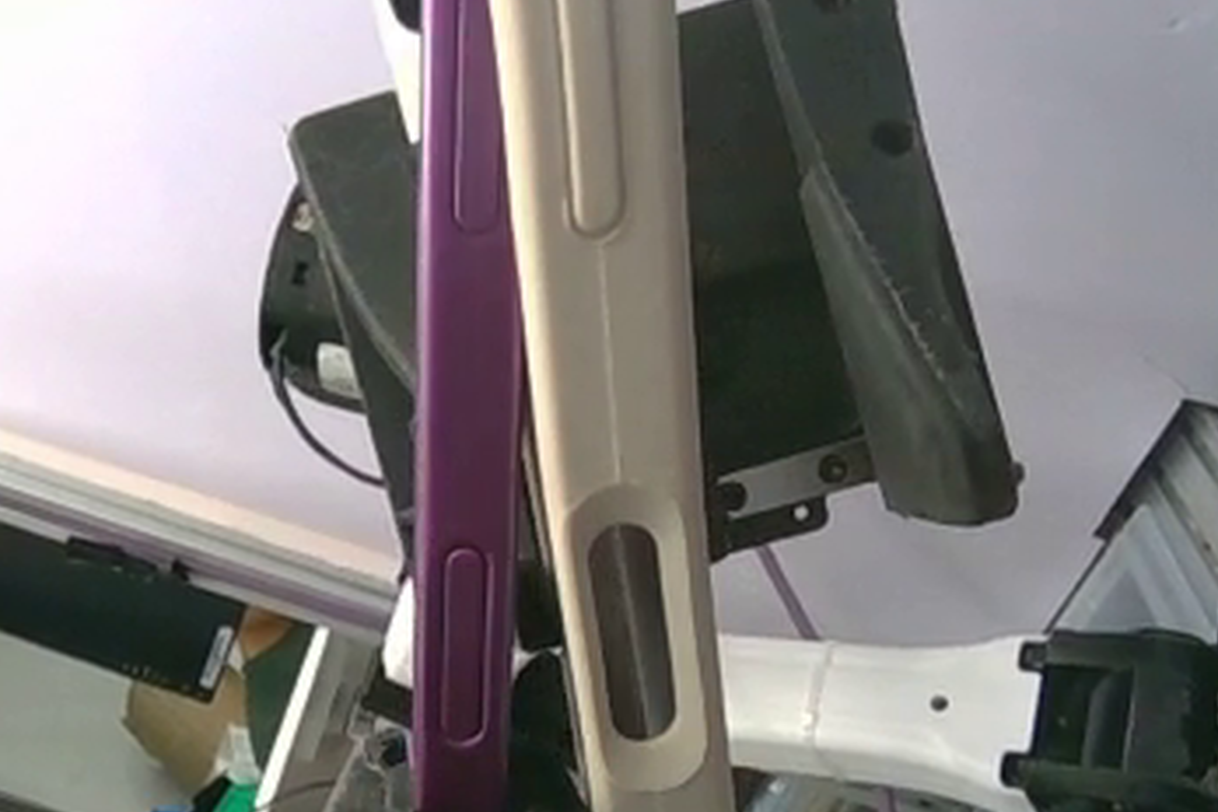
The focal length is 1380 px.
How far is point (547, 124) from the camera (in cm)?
9.5
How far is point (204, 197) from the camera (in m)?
0.779
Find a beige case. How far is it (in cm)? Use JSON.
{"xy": [593, 253], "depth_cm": 9.8}
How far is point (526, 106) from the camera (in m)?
0.095
